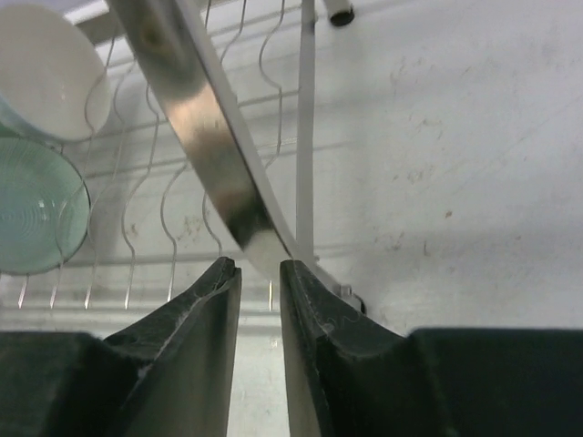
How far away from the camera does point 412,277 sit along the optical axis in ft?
0.869

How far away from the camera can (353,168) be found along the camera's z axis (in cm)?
30.7

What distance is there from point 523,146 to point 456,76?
7.5 cm

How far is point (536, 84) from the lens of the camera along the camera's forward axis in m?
0.282

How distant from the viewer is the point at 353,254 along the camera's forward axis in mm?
284

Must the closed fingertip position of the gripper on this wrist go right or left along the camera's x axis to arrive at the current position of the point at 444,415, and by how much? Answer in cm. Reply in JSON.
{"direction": "right", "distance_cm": 2.5}

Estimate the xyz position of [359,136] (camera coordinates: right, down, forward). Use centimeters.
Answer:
(5.3, -6.5, 31.5)

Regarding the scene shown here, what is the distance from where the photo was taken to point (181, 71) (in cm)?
10.5

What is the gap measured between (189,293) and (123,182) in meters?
0.323

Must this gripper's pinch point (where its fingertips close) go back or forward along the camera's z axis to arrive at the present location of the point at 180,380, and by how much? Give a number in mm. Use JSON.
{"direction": "back", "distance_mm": 91}

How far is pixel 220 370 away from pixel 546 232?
22.6cm

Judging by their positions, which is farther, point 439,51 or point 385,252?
point 439,51

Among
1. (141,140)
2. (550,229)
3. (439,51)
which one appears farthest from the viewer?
(141,140)

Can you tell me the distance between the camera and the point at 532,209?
10.05 inches

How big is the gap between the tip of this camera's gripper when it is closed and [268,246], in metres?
0.008

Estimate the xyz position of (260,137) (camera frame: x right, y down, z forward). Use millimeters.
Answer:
(-28, -72, 347)

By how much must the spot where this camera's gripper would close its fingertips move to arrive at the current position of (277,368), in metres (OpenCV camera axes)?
(0.002, 0.086, 0.124)

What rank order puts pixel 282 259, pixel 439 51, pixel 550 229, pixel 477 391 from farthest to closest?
pixel 439 51 → pixel 550 229 → pixel 282 259 → pixel 477 391

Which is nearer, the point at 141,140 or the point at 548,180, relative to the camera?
the point at 548,180

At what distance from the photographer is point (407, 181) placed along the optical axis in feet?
0.948

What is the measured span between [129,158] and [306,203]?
205mm

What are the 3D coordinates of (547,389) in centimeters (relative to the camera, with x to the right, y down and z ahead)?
(2.0, 1.4, 3.2)

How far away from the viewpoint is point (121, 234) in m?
0.366

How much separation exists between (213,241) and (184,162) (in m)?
0.091

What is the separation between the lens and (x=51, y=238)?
1.038 feet
